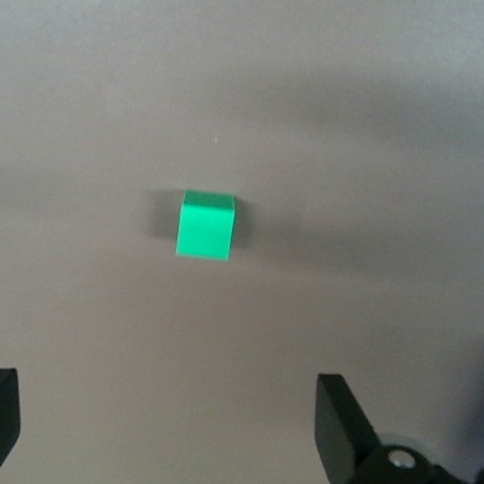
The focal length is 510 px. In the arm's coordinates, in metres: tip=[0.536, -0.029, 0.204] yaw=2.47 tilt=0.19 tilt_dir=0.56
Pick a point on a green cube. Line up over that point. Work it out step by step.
Green cube: pixel (205, 226)
Spot straight below the gripper: (199, 240)
Offset right in the image: about 0.004 m
Offset up in the image: about 0.010 m
Image right, in the arm's axes = (cos(yaw), sin(yaw)) = (cos(2.47), sin(2.47)) = (-0.783, 0.622)
Image up, in the arm's axes = (-sin(yaw), cos(yaw)) = (-0.622, -0.783)
Move = offset right * image right + offset up * image up = 0.004 * (-0.783, 0.622) + 0.010 * (-0.622, -0.783) = (-0.009, -0.005) m
New position = tip + move = (0.536, -0.029) + (-0.009, -0.005) = (0.527, -0.034) m
Distance to move = sqrt((-0.009)^2 + (-0.005)^2) = 0.010 m
Already lined up (within 0.02 m)? 0.010 < 0.02, so yes
